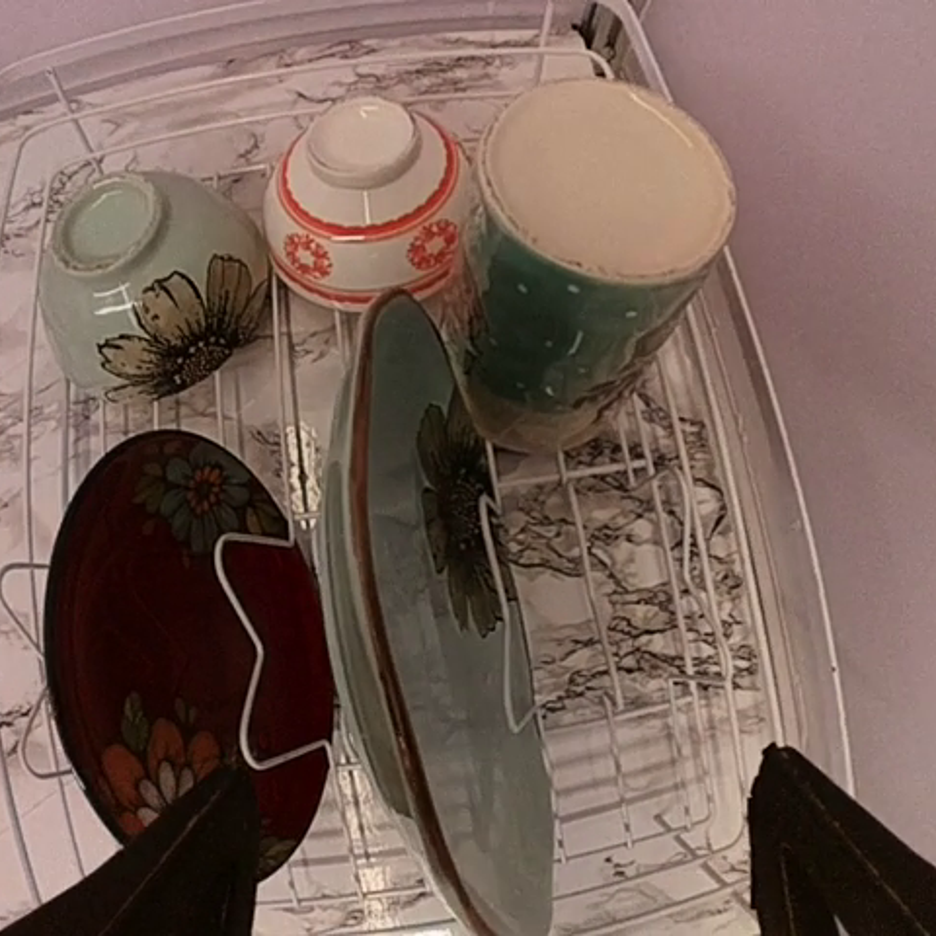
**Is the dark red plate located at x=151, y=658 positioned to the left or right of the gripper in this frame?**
That's left.

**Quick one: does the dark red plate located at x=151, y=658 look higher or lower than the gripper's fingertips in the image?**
The dark red plate located at x=151, y=658 is higher in the image.

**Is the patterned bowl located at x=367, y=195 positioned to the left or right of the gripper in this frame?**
That's left.

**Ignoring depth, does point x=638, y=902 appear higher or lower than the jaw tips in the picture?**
In the picture, point x=638, y=902 appears lower than the jaw tips.

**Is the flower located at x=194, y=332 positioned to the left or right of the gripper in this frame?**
That's left.

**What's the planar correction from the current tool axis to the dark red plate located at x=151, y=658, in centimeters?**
It's 10 cm to the left and 4 cm down.

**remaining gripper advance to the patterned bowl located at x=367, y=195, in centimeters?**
I'd say 23 cm.

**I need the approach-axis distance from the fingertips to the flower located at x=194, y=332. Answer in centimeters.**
20 cm from the fingertips.

